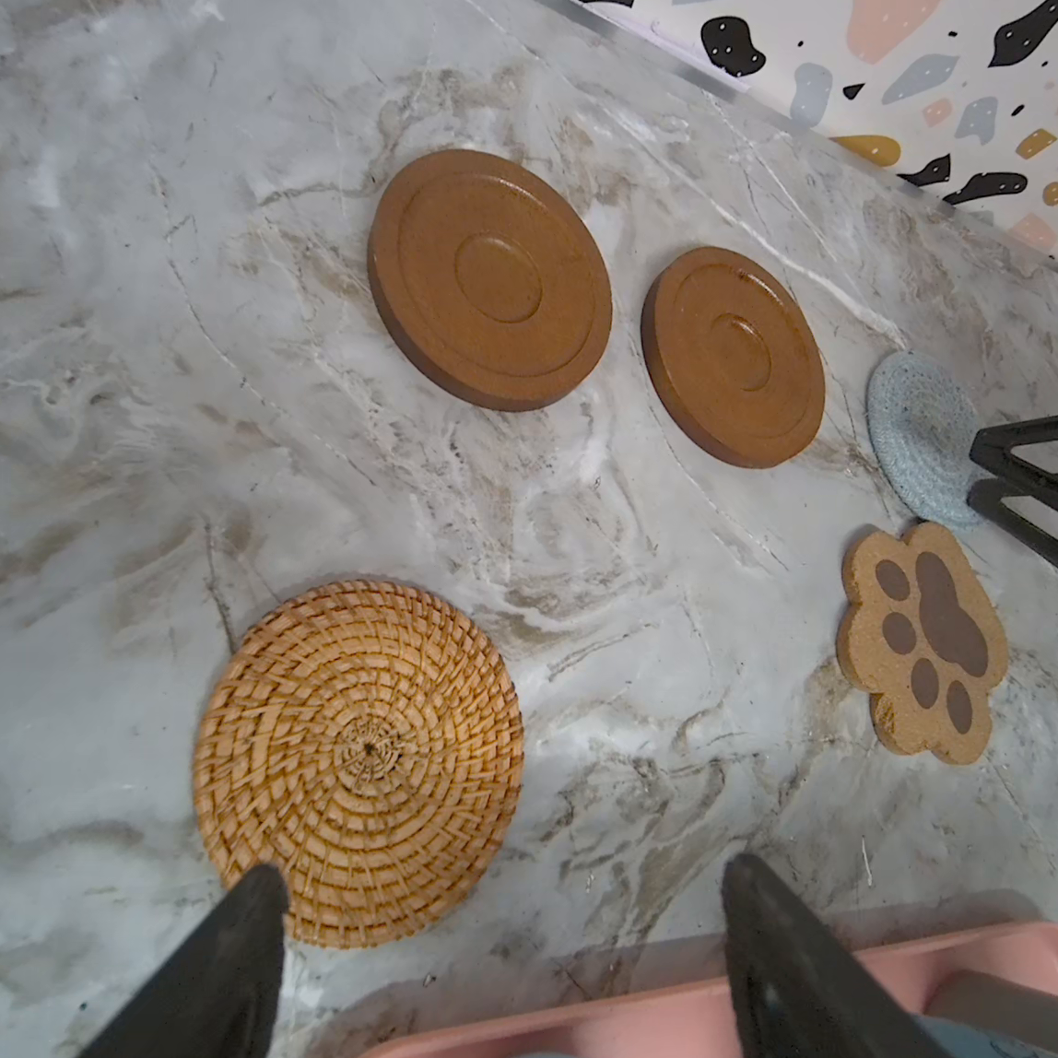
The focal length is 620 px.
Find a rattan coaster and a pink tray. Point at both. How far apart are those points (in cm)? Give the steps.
Rattan coaster: at (361, 734), depth: about 20.2 cm
Pink tray: at (656, 1029), depth: about 22.1 cm
Offset across the image: about 14.5 cm
Depth offset = 22.1 - 20.2 = 1.9 cm
Straight-line distance = sqrt(offset across the image^2 + depth offset^2) = sqrt(14.5^2 + 1.9^2) = 14.6 cm
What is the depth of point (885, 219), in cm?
41.2
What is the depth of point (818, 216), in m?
0.381
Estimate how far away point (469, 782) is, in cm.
21.1
